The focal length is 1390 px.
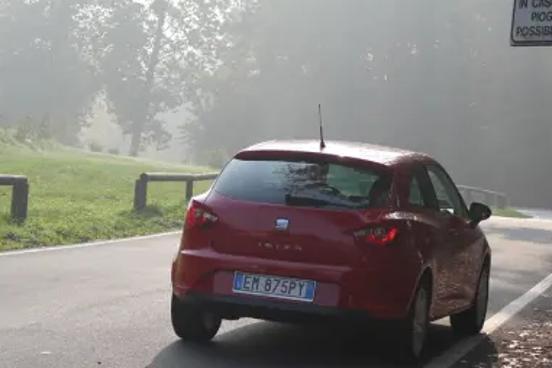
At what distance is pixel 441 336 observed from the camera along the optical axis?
12.3 m

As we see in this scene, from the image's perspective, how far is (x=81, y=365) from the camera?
31.1 ft

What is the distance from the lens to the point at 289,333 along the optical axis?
12.0 meters

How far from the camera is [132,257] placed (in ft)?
59.2

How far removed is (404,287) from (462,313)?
2.43 metres

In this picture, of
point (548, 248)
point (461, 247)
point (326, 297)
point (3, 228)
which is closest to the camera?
point (326, 297)

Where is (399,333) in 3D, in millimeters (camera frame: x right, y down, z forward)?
(905, 1102, 10236)

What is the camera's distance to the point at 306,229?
10095 millimetres

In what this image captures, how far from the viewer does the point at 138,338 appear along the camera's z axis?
10928 mm

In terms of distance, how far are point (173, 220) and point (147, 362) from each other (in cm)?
1532

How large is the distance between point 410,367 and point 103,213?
48.3ft

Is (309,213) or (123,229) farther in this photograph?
(123,229)

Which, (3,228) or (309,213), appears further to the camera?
(3,228)

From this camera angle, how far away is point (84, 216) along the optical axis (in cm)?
2329

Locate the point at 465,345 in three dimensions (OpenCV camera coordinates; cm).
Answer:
(162, 138, 1187)

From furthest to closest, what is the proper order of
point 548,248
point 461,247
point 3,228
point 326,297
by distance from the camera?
point 548,248 → point 3,228 → point 461,247 → point 326,297

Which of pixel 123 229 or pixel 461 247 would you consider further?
pixel 123 229

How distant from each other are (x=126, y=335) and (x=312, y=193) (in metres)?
1.98

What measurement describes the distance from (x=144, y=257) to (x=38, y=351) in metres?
8.15

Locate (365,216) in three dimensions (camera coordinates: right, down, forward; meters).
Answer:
(0.65, 0.24, 10.10)

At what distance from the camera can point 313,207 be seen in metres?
10.2

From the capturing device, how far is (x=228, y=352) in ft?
34.9

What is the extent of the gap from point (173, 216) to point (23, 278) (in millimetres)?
11120
